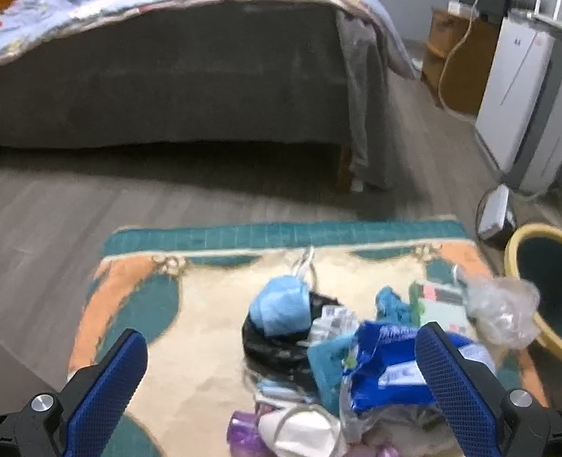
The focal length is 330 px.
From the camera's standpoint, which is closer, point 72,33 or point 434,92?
point 72,33

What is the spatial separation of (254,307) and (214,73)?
2.082 ft

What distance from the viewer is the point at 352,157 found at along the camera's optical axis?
2.486 feet

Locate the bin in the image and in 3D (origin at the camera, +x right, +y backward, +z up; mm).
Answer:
(513, 248), at (324, -385, -25)

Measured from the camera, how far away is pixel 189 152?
102.2 cm

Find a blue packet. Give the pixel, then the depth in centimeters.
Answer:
(385, 360), 23.5 centimeters

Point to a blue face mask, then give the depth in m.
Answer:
(276,307), 0.293 m

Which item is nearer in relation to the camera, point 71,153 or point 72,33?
point 72,33

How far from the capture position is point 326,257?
40.5 cm

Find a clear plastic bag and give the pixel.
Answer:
[500, 307]

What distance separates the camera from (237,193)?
87.4 cm

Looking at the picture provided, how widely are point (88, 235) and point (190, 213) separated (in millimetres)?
277

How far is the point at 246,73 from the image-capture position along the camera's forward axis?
0.72m

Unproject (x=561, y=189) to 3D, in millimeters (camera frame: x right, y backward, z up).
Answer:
(1030, -900, 152)

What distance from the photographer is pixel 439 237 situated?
0.43m

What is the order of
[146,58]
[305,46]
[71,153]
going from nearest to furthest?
[305,46]
[146,58]
[71,153]

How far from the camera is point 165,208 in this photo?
82.3 cm

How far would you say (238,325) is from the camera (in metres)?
0.34

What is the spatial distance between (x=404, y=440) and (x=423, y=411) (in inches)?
1.20

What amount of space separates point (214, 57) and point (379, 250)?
601 millimetres

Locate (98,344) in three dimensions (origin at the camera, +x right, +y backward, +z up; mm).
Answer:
(-196, -304, -123)
